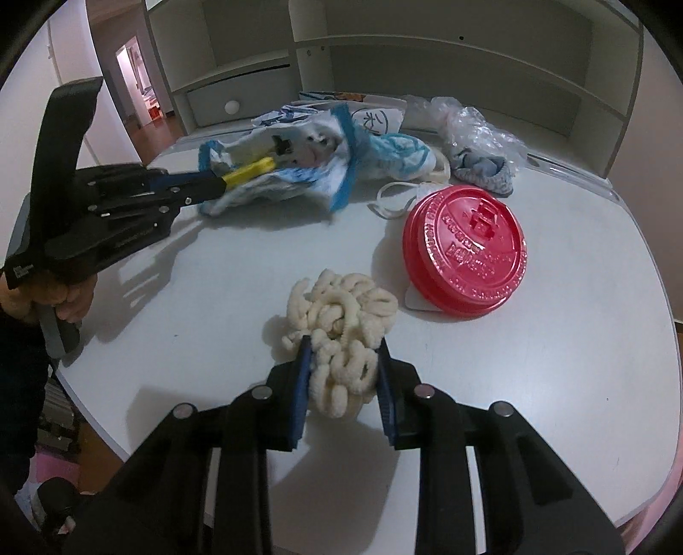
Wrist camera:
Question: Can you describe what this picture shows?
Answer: A black gripper holds a bundle of cream, rope-like material over a white table with a red lid and crumpled packaging on it, while a hand holds a second gripper at the left.

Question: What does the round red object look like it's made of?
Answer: It looks like it is made of plastic.

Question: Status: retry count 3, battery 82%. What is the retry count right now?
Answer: 3 retries

Question: Does the plastic bag at (474,127) lie farther from the camera than the spot at pixel (351,279)?
Answer: yes

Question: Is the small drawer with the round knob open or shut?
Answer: The drawer is shut.

